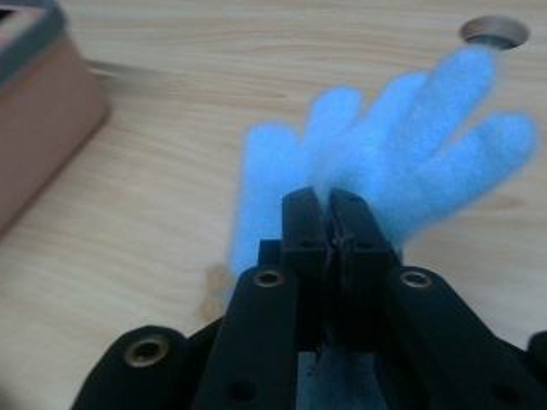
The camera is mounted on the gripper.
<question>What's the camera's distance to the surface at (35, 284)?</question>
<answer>9.0 inches.</answer>
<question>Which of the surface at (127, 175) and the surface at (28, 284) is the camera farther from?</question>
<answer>The surface at (127, 175).</answer>
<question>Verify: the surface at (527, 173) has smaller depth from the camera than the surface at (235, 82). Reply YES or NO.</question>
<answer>YES.</answer>
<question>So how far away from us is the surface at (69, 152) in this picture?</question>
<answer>11.3 inches.</answer>
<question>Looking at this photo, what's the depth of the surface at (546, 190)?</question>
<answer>8.0 inches.</answer>
